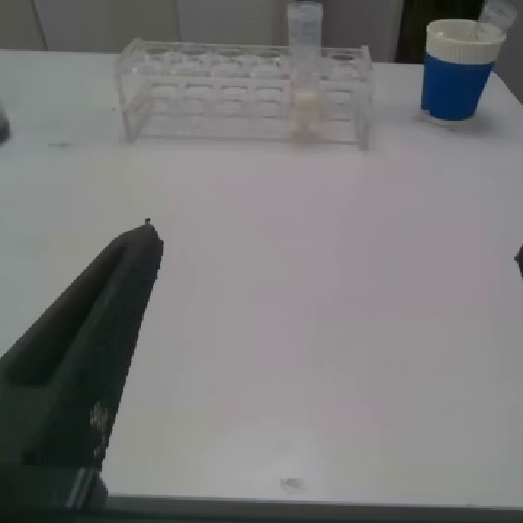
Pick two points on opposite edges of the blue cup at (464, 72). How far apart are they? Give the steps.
Physical size ~ 6.4 cm
Opposite edges: (424, 69), (489, 74)
Apparent size = sqrt((489 - 424)**2 + (74 - 69)**2) = 65 px
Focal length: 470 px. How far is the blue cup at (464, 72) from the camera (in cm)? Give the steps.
Depth = focal length * physical size / apparent size = 470 * 6.4 / 65 = 46.3 cm
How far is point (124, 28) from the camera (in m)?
1.29
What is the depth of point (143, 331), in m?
0.29
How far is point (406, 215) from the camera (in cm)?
38.4
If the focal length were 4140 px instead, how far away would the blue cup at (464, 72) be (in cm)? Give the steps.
Depth = focal length * physical size / apparent size = 4140 * 6.4 / 65 = 407.6 cm
